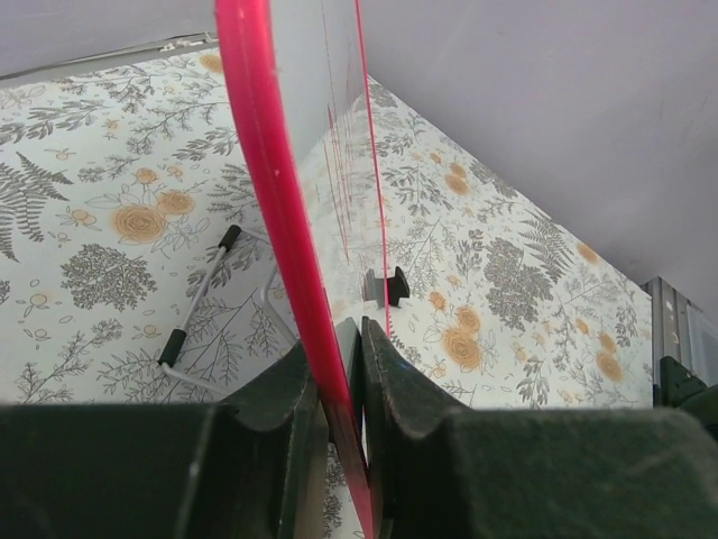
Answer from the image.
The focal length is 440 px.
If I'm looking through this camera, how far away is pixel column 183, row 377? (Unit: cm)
around 29.8 centimeters
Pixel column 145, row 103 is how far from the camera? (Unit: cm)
around 44.9 centimeters
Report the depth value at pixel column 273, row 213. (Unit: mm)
around 72 millimeters
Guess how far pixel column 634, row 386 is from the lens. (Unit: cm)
around 51.6 centimeters
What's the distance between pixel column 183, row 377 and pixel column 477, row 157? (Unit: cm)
around 62.3 centimeters
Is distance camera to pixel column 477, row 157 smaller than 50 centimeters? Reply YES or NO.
NO
